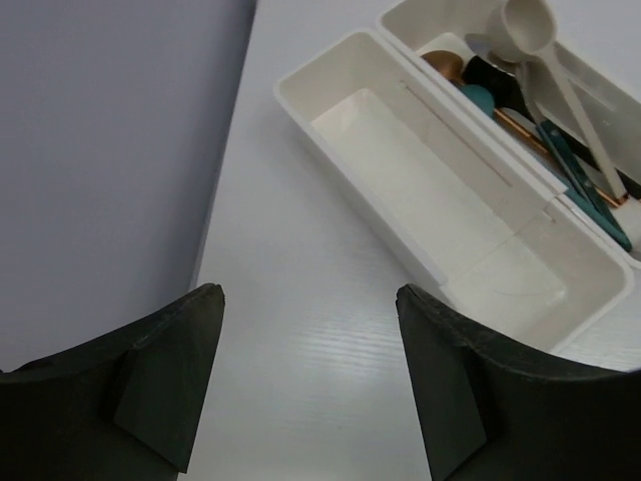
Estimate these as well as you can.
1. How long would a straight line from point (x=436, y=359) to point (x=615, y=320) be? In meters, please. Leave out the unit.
0.252
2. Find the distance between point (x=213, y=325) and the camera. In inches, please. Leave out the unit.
5.5
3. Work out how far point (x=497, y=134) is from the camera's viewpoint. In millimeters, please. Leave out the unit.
265
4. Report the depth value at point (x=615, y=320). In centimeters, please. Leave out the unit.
27.6
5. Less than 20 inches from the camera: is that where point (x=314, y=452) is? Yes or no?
Yes
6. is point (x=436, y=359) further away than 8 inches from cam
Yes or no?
No
